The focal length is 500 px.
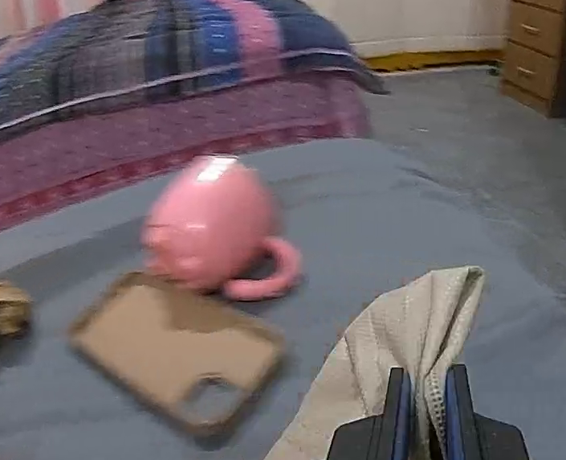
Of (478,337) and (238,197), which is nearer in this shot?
(478,337)

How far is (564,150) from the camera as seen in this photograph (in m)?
1.57

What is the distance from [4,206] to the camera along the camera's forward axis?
1.04m

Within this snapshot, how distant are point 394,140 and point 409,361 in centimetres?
171.9

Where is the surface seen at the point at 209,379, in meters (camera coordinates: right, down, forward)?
(-0.044, 0.081, 0.267)

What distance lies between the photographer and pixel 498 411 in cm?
21.7

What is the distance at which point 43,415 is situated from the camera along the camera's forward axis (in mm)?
262

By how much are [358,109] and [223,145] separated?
31.1cm

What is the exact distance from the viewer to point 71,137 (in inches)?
39.80

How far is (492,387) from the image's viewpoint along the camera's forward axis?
0.750 feet

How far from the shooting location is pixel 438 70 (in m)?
2.48

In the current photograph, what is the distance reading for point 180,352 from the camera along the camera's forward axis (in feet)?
0.94

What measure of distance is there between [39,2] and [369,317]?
10.221 ft

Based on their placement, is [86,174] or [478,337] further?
[86,174]

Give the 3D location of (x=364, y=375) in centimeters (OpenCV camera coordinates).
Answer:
(1.9, 3.6, 11.9)

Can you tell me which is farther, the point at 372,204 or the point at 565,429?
the point at 372,204

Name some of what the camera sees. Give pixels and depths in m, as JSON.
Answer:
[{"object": "pink mug", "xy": [213, 231], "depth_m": 0.308}, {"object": "tan phone case", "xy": [178, 353], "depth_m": 0.287}, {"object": "beige cloth", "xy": [411, 344], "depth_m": 0.115}]

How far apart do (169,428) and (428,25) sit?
262.8 centimetres
